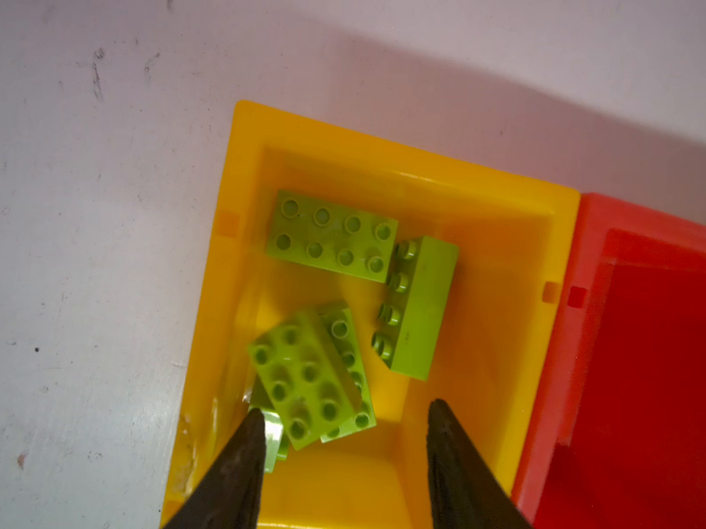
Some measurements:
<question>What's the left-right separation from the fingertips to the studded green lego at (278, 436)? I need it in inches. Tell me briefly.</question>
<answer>My estimate is 0.9 inches to the left.</answer>
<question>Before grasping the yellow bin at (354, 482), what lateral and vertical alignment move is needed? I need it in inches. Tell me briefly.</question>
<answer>Shift 0.6 inches to the right and 3.4 inches down.</answer>
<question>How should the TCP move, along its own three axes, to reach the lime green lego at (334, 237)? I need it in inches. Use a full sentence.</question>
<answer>Move 0.2 inches to the right, 1.1 inches up and 3.1 inches forward.</answer>
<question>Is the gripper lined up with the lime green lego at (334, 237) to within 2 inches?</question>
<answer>yep</answer>
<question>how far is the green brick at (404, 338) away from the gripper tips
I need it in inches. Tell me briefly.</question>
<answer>Approximately 2.5 inches.</answer>
